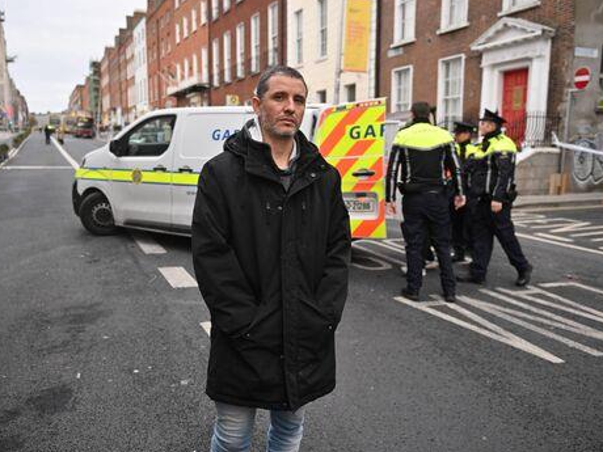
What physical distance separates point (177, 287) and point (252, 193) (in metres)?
4.25

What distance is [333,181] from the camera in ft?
7.43

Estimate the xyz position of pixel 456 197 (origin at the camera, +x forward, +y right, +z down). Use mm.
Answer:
(6235, 1742, -326)

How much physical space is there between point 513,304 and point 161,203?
16.5ft

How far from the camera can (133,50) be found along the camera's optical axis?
234ft

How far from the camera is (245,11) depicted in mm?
32058

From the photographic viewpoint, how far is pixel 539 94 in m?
14.5

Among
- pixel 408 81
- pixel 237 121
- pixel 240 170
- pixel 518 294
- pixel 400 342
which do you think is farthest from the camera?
pixel 408 81

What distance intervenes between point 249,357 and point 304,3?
25766mm

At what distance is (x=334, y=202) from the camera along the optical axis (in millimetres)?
2277

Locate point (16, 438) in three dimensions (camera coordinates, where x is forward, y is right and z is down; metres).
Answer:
(3.04, -1.61, 1.20)

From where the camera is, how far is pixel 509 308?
5.60 metres

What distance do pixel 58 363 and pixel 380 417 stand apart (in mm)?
2398

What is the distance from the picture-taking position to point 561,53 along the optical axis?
13935mm

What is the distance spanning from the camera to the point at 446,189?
19.2ft

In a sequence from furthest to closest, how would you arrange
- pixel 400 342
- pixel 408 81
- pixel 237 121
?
1. pixel 408 81
2. pixel 237 121
3. pixel 400 342

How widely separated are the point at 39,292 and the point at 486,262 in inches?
198

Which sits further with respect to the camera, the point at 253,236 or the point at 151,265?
the point at 151,265

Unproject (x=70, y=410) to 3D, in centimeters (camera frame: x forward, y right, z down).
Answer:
(335, -144, 115)

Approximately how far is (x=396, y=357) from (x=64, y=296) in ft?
11.5

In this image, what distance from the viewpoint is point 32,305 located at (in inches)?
210

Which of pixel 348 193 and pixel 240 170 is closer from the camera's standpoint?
pixel 240 170

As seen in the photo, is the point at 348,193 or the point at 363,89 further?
the point at 363,89
